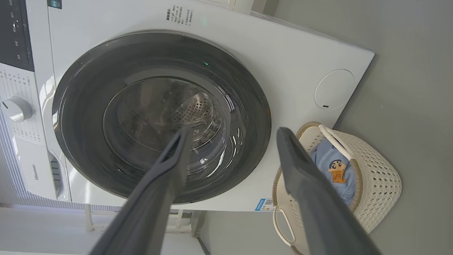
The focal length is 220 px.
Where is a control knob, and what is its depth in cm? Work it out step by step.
Pixel: (16, 108)
Opposite edges: (11, 96), (22, 121)
Size in the image = √((22 - 11)² + (121 - 96)²) = 27 px
Actual size ≈ 5.6 cm
Depth = focal length · actual size / size in the image = 220 · 5.6 / 27 = 45.6 cm
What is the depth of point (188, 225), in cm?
172.9
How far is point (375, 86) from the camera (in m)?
0.485
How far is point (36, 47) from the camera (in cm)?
37.8
